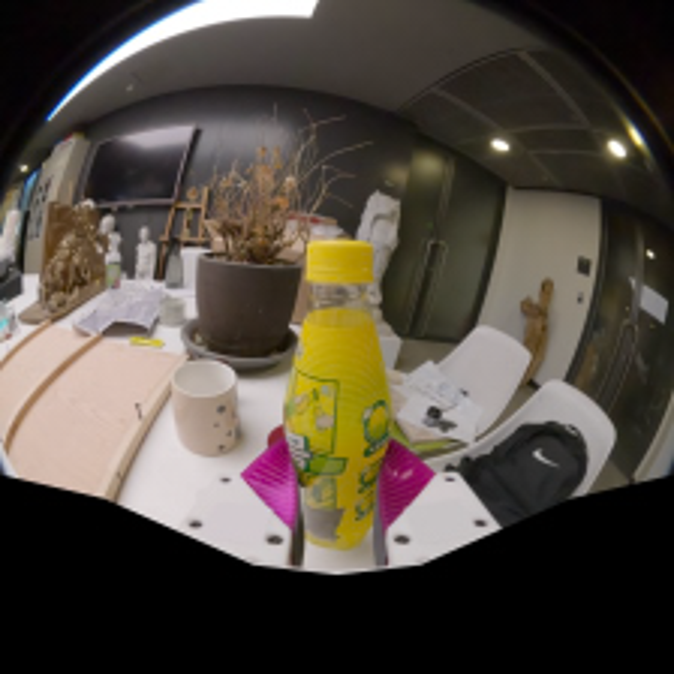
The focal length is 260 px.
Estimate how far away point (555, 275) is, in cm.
235.8
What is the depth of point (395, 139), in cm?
232.0
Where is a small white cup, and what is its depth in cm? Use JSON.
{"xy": [206, 398], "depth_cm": 25.4}
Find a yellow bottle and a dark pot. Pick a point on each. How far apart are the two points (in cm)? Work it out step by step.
Yellow bottle: at (338, 404), depth ≈ 10.0 cm
Dark pot: at (245, 311), depth ≈ 45.7 cm
Gap across the image ≈ 18.2 cm
Depth gap = 45.7 - 10.0 = 35.7 cm
Straight-line distance = sqrt(gap across the image^2 + depth gap^2) = sqrt(18.2^2 + 35.7^2) = 40.1 cm
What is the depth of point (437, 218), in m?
2.884
